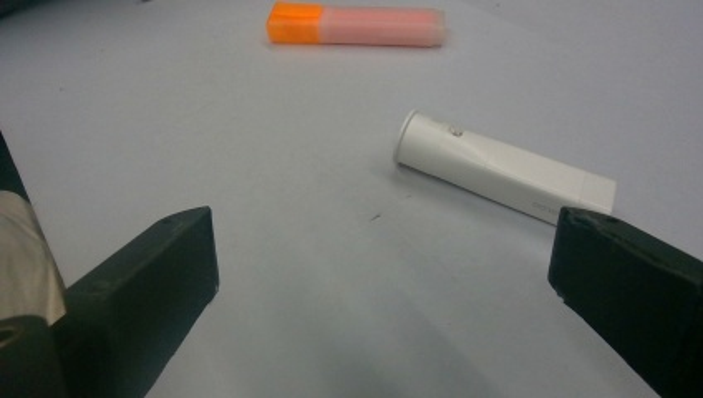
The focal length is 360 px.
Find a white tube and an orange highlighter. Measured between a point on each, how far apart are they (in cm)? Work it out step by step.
White tube: pixel (501, 168), depth ≈ 14.7 cm
Orange highlighter: pixel (357, 24), depth ≈ 22.7 cm
Difference in the image plane ≈ 11.4 cm
Depth difference = 22.7 - 14.7 = 8.0 cm
Total distance = √(difference in the image plane² + depth difference²) = √(11.4² + 8.0²) = 13.9 cm
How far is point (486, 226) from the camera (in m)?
0.156
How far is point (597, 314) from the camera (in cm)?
7.7
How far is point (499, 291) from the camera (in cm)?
14.0
